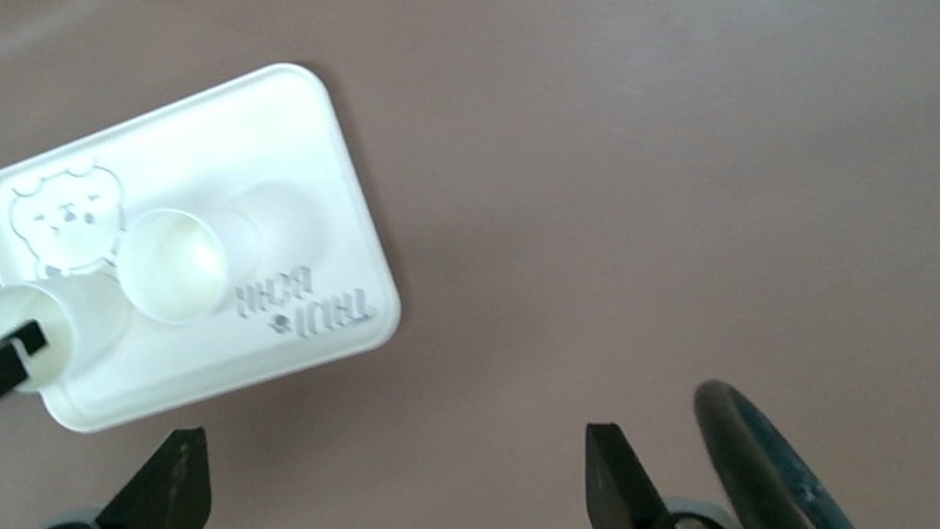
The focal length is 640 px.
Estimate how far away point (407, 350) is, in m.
0.486
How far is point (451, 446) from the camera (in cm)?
48.9
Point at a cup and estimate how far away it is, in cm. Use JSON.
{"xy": [82, 310], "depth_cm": 44.2}
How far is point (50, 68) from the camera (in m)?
0.498
